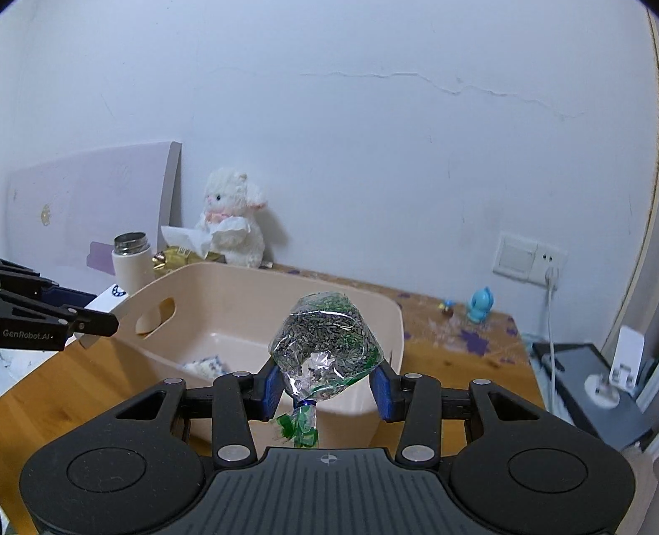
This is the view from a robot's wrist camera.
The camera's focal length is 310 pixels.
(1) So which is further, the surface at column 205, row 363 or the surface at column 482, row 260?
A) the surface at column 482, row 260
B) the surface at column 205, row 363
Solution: A)
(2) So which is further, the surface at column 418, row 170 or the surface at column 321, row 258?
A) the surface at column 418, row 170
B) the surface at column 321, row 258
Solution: B)
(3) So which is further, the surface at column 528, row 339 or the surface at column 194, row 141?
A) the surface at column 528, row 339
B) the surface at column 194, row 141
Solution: B)
